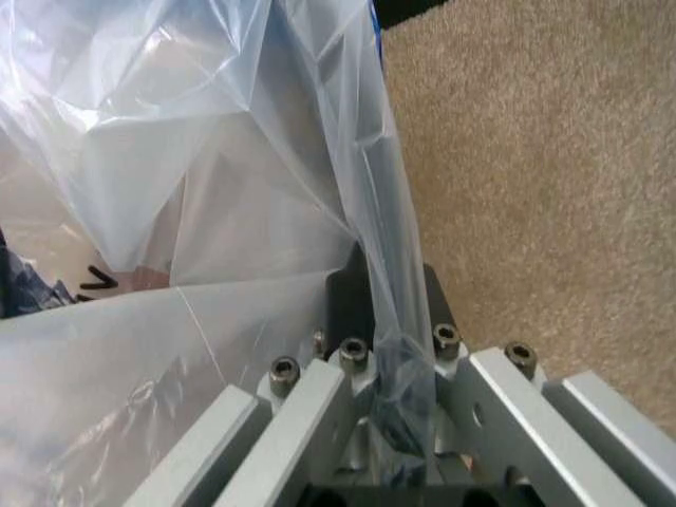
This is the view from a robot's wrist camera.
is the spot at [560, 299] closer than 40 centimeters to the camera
yes
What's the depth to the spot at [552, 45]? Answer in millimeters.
329 millimeters
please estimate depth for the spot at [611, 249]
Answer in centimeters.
28.8 centimeters
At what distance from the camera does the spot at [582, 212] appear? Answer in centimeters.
30.1 centimeters
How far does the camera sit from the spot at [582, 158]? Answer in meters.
0.306 meters
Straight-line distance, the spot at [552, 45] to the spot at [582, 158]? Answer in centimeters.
9.1 centimeters
